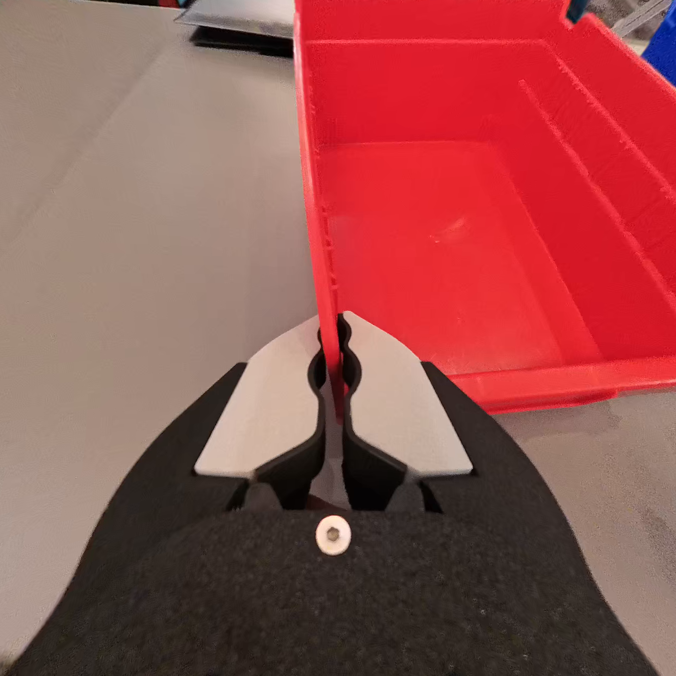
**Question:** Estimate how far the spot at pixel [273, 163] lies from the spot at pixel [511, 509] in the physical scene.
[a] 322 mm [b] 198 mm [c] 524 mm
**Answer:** a

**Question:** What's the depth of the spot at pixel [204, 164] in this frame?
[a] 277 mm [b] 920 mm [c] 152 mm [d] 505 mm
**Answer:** a

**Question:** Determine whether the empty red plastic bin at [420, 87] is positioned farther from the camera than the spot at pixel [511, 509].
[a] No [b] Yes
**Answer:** b

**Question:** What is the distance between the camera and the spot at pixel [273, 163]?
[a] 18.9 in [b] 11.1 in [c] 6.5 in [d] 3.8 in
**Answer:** b

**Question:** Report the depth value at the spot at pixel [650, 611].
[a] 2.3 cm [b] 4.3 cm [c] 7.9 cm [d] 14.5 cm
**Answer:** d

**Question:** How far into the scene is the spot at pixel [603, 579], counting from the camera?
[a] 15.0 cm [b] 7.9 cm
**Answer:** a

